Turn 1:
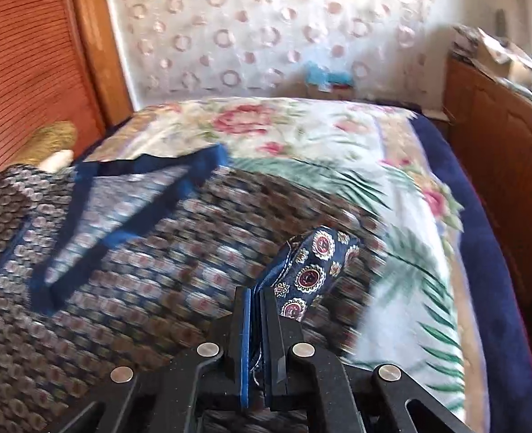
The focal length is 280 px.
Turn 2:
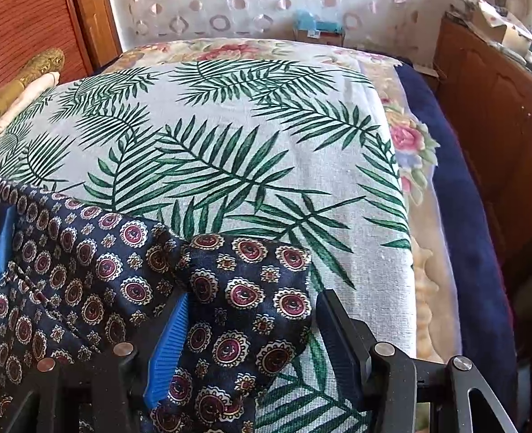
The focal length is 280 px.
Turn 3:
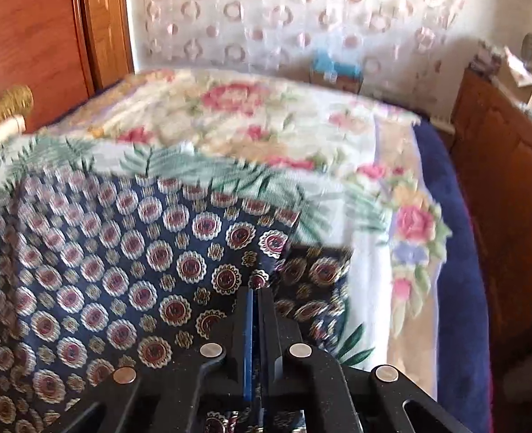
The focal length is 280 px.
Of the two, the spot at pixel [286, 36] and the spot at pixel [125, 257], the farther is the spot at pixel [286, 36].
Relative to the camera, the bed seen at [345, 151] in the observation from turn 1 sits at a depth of 86.0cm.
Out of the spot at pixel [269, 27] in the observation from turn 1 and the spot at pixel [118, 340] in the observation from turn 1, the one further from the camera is the spot at pixel [269, 27] in the observation from turn 1.
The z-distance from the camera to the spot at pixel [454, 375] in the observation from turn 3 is 31.8cm.
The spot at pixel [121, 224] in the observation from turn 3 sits 17.0cm from the camera.
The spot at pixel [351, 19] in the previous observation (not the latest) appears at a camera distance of 142.5cm.
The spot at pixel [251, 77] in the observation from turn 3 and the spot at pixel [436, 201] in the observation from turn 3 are 92.9cm apart.
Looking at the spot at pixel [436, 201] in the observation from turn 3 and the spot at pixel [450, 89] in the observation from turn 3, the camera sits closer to the spot at pixel [436, 201] in the observation from turn 3.
